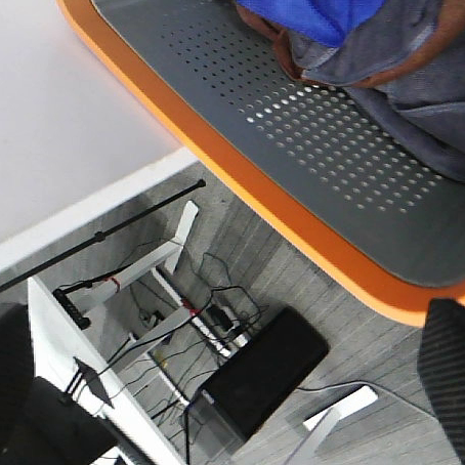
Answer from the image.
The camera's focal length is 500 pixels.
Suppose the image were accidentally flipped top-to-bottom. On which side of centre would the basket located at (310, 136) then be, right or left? Right
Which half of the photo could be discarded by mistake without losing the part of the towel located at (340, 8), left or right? Left
